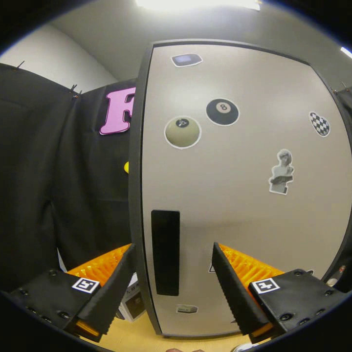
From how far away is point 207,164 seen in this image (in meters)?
0.19

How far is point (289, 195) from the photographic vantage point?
174 millimetres

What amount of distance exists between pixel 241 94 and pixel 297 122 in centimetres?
9.9

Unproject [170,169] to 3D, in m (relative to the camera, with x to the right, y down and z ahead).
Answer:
(-0.007, -0.009, 0.199)

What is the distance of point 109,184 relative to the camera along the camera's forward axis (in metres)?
0.73

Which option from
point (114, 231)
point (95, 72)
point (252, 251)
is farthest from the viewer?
point (95, 72)

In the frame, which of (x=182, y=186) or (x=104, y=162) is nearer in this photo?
(x=182, y=186)

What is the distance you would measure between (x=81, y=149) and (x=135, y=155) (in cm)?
73.9

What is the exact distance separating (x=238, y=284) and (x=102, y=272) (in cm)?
8.9

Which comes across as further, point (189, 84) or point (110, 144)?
point (110, 144)

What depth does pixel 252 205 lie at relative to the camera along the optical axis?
0.593ft

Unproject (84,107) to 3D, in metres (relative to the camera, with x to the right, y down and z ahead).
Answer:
(-0.562, -0.492, 0.788)

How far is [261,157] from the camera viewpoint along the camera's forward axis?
0.601 ft

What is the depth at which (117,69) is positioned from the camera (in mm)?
1322

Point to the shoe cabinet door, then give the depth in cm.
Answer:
(253, 196), 18.1 cm

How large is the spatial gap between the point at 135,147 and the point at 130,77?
1.90 meters

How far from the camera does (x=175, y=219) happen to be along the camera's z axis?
190 mm

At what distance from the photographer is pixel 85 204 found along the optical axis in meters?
0.73
